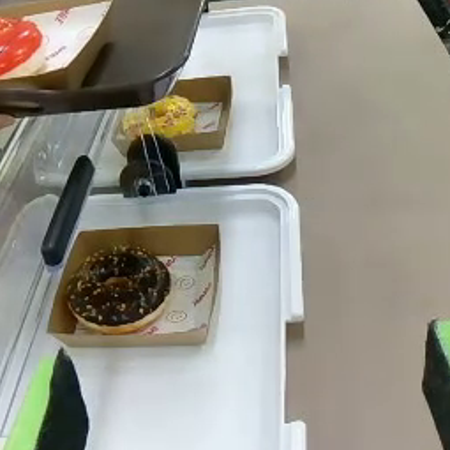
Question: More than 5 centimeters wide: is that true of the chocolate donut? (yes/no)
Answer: Yes

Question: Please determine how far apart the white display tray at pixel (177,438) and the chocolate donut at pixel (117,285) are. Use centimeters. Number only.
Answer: 15.7

